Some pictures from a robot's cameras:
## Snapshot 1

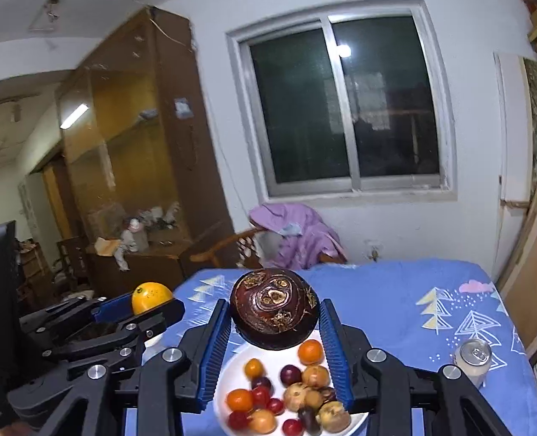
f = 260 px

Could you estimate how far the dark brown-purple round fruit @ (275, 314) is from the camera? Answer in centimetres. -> 11 centimeters
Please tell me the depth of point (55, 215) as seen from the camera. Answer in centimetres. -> 337 centimeters
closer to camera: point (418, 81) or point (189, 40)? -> point (418, 81)
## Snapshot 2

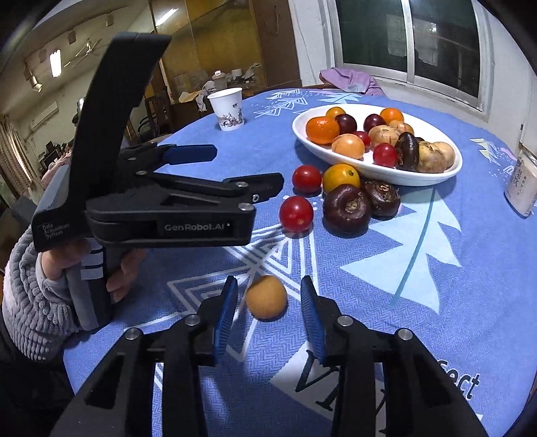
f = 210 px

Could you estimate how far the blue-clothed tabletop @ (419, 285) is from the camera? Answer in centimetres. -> 12 centimeters
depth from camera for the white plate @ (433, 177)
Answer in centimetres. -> 15 centimeters
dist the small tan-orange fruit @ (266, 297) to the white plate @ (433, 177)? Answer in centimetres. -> 19 centimeters
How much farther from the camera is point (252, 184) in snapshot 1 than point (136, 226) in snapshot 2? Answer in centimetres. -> 151 centimeters
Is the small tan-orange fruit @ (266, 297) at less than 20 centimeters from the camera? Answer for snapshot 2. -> yes
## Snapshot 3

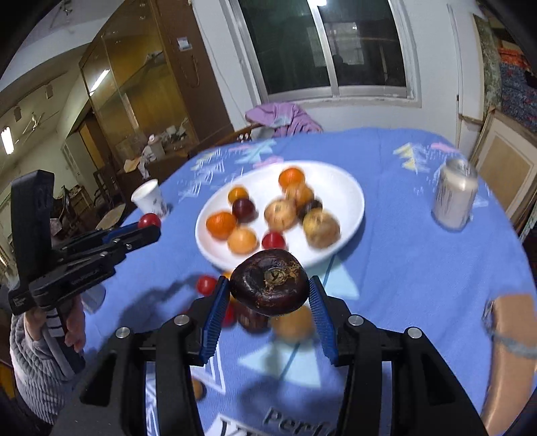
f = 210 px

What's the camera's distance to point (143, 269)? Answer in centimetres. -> 32 centimeters
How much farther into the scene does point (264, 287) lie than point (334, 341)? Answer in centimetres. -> 4 centimeters
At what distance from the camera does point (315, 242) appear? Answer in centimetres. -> 24 centimeters
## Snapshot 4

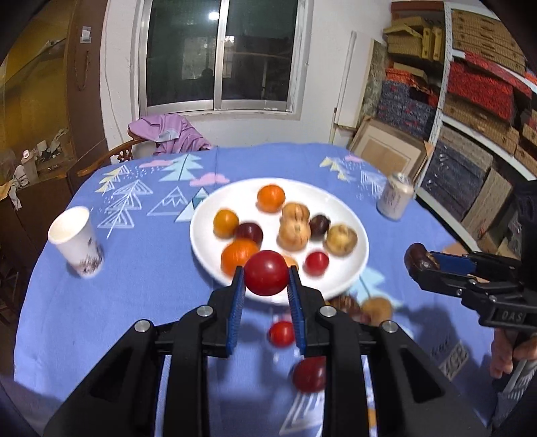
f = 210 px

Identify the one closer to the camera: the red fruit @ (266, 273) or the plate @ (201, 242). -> the red fruit
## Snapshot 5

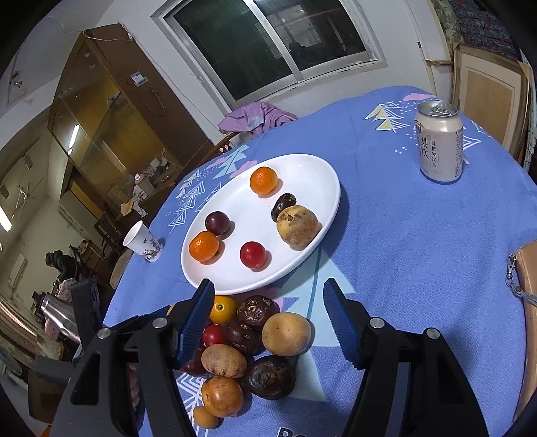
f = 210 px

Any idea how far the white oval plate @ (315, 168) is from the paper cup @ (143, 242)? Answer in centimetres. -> 38 centimeters
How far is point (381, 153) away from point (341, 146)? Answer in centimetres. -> 8 centimeters
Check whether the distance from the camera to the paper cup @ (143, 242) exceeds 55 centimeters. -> no
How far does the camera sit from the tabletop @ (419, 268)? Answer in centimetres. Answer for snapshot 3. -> 20 centimeters
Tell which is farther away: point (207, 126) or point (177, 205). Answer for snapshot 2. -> point (207, 126)
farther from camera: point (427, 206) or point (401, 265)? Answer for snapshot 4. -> point (427, 206)
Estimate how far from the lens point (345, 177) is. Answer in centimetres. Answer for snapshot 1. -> 150 centimeters
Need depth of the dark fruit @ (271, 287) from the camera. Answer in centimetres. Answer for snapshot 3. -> 11 centimeters
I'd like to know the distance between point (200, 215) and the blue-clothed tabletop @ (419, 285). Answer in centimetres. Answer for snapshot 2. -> 16 centimeters
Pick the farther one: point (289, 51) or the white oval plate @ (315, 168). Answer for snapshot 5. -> point (289, 51)
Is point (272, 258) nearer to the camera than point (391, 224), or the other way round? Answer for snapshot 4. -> point (272, 258)
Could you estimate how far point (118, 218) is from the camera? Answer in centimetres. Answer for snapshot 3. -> 141 centimeters
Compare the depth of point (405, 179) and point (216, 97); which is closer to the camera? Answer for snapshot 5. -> point (405, 179)
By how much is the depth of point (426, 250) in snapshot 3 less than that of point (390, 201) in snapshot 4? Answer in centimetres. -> 16 centimeters
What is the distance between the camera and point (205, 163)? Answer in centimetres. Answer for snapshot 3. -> 62 centimeters
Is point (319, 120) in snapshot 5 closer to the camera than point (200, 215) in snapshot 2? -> no
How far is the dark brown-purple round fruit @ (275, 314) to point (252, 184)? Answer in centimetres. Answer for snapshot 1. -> 151 centimeters
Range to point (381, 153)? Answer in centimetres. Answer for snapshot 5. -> 28 centimeters
